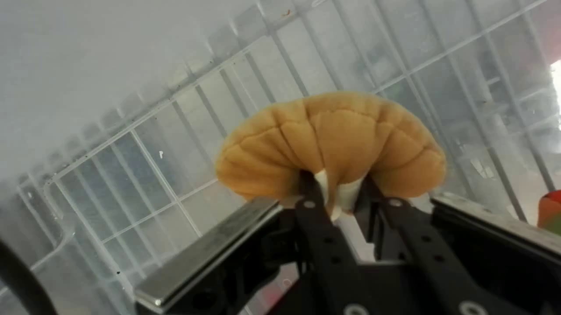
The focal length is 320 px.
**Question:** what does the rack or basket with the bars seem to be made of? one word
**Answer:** plastic

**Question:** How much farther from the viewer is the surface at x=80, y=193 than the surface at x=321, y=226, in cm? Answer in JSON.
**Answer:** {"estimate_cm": 14.3}

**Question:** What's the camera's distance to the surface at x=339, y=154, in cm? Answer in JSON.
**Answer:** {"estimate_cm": 14.3}

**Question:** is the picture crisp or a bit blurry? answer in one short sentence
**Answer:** it's a bit blurry and soft overall.

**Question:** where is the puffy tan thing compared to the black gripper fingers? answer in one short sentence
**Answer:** it's at the tips of the black gripper fingers, seemingly held between them.

